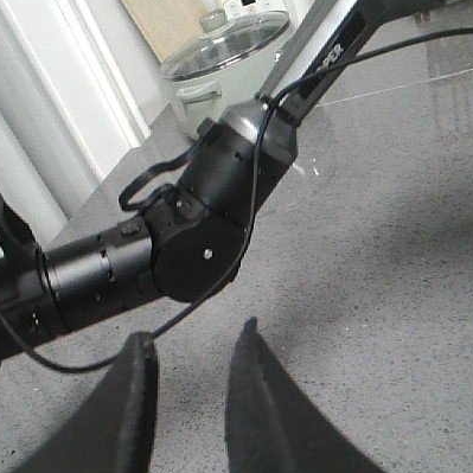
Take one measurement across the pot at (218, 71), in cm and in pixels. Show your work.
True size ≈ 22.7 cm
Edges: (176, 115), (268, 12)
Size in pixels = √((268 − 176)² + (115 − 12)²) = 138 px
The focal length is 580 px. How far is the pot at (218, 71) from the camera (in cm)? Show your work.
Depth = focal length × true size ÷ size in pixels = 580 × 22.7 ÷ 138 = 95.4 cm
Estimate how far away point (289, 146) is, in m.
0.352
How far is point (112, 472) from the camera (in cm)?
6.8
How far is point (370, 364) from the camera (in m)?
0.487
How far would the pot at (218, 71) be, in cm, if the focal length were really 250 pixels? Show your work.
Depth = focal length × true size ÷ size in pixels = 250 × 22.7 ÷ 138 = 41.1 cm
